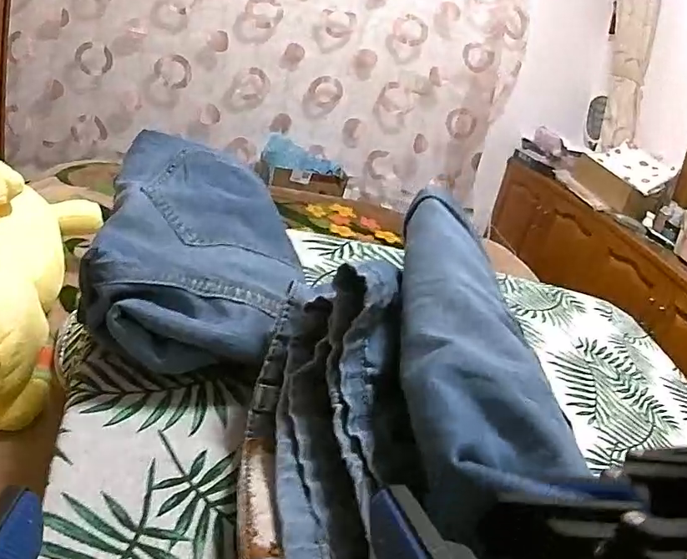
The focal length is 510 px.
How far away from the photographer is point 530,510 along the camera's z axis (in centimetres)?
13.4

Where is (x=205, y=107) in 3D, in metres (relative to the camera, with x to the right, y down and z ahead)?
(-0.503, -0.690, 1.921)

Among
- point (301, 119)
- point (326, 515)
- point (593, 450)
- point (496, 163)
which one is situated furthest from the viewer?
point (496, 163)

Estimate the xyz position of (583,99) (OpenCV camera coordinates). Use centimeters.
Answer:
(123.0, -90.8, 226.8)

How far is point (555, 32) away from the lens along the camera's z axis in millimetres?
2094

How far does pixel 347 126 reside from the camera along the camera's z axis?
2.108 m

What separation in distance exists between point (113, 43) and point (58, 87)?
0.282 metres

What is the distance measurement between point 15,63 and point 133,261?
195.5cm

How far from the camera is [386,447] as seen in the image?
0.198 meters

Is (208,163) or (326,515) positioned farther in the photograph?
(208,163)

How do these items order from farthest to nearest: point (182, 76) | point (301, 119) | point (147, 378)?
1. point (301, 119)
2. point (182, 76)
3. point (147, 378)

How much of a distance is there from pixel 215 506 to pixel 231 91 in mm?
1945

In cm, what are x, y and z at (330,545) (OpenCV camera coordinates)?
(-0.1, 9.8, 17.6)

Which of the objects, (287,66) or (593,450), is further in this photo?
(287,66)

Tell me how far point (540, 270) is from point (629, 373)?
1.679m

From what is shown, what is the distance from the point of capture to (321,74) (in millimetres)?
1992

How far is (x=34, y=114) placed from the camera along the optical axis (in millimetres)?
1725

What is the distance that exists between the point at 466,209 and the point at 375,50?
807 millimetres

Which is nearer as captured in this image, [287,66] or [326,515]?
[326,515]

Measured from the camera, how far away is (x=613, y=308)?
66.1cm

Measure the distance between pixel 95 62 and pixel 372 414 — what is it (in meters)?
1.985

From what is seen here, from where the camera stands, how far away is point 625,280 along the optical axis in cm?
162.7

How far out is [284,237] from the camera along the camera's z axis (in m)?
0.398
